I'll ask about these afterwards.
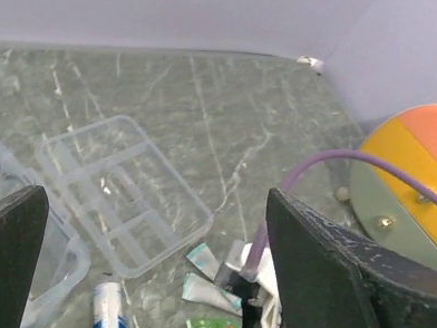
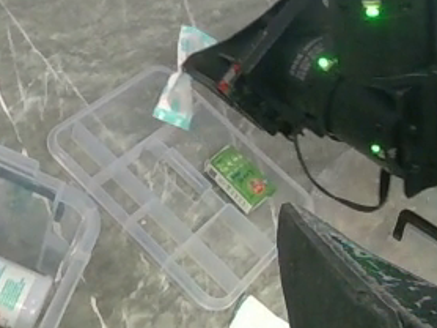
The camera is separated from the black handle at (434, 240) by 24 inches.
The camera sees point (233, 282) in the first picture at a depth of 13 inches.
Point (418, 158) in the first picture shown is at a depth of 25 inches.
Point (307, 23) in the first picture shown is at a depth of 37 inches.
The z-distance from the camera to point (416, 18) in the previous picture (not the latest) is 35 inches.
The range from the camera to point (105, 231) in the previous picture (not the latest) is 20 inches.
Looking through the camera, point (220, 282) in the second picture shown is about 20 inches away.
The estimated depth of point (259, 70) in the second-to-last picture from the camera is 35 inches.
